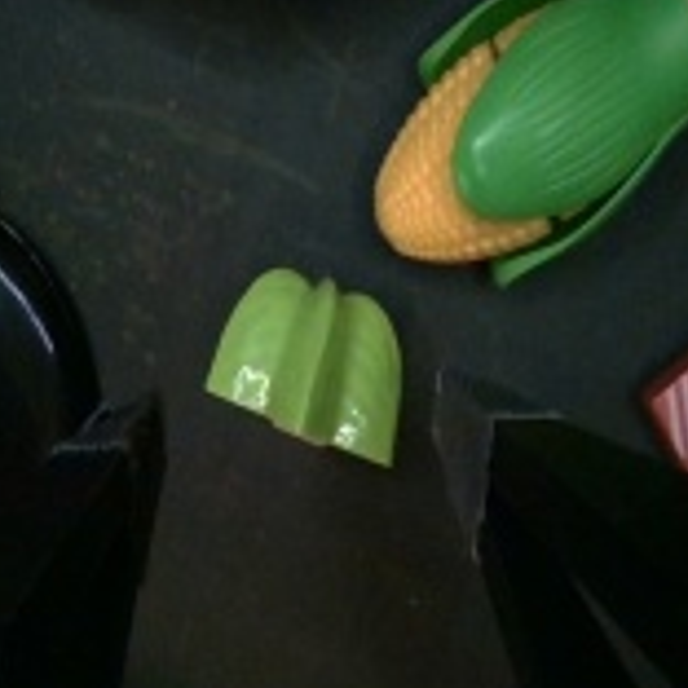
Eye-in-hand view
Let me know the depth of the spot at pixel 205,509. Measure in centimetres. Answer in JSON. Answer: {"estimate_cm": 21.6}
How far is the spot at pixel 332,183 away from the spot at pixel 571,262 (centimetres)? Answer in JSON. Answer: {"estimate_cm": 6.7}
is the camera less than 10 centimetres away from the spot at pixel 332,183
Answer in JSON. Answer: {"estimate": false}
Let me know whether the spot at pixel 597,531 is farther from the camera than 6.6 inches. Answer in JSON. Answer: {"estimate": false}
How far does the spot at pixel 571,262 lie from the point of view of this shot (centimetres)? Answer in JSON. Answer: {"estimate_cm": 19.5}
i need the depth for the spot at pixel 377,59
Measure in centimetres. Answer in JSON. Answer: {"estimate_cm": 19.3}
